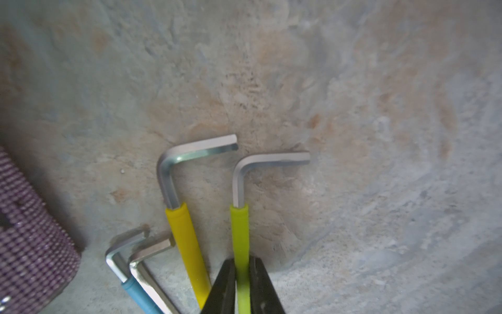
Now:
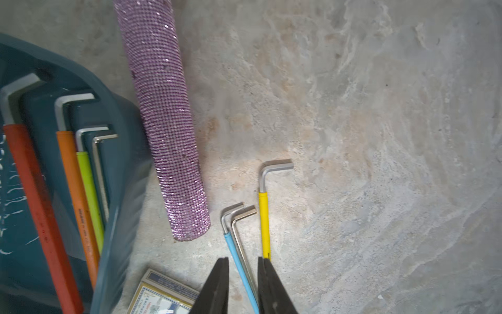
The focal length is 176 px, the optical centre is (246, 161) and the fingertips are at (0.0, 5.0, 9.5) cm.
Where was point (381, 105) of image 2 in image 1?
out of view
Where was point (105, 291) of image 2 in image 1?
out of view
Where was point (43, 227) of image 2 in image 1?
out of view
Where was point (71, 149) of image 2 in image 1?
out of view
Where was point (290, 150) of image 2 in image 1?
[229, 100]
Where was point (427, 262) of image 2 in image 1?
out of view
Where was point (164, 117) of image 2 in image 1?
out of view
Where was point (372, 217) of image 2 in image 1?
[433, 240]
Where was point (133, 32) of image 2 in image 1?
out of view
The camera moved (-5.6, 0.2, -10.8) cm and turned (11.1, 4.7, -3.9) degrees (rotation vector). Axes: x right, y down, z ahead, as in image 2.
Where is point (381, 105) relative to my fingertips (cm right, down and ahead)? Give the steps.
Same point in image 1: out of view, so can't triangulate
Depth by eye ≈ 17.4 cm
Right of the camera ≈ 13.4 cm
Down from the camera ≈ -5.2 cm
Offset = (right, down, depth) - fingertips = (13.4, -5.2, 17.4) - (0.0, 5.0, 9.5) = (13.4, -10.2, 7.9) cm
Between the fingers? no
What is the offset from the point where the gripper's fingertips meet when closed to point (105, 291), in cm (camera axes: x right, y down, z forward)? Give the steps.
Same point in image 1: out of view, so can't triangulate
Depth by eye ≈ 12.9 cm
Right of the camera ≈ -10.4 cm
Down from the camera ≈ 9.0 cm
Offset = (right, down, depth) - fingertips = (-10.4, 9.0, 12.9) - (0.0, 5.0, 9.5) = (-10.4, 4.0, 3.4) cm
Between the fingers? no
